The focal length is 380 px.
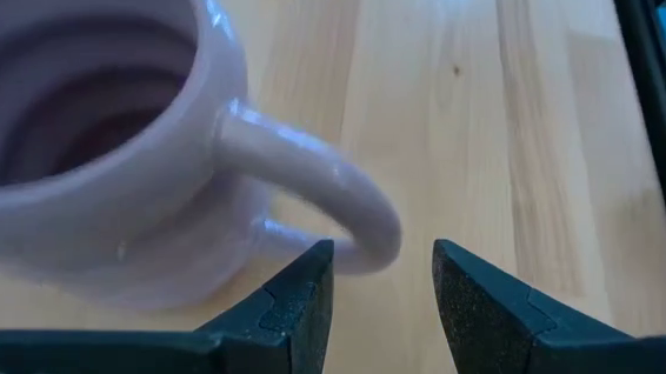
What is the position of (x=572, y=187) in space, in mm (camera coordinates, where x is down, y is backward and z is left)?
(0, -208, -135)

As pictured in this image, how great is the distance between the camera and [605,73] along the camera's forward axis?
24.5 centimetres

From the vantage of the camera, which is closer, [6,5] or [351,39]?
[6,5]

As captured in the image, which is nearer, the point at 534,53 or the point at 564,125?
the point at 564,125

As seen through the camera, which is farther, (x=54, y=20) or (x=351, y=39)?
(x=351, y=39)

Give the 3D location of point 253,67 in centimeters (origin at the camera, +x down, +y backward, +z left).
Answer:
(-6.8, -21.7, 4.5)

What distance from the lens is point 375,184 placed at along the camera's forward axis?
197 mm

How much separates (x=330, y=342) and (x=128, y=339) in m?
0.142

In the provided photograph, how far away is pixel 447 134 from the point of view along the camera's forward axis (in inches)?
8.38

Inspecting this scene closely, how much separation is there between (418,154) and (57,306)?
18.1cm

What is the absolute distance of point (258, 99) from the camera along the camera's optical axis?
0.209m

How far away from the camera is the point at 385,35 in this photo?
0.237m

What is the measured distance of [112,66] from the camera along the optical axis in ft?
0.435

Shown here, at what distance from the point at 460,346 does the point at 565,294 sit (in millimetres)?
134

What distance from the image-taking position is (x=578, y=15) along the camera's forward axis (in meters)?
0.264

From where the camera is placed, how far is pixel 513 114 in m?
0.223

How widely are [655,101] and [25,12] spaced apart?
0.321 metres
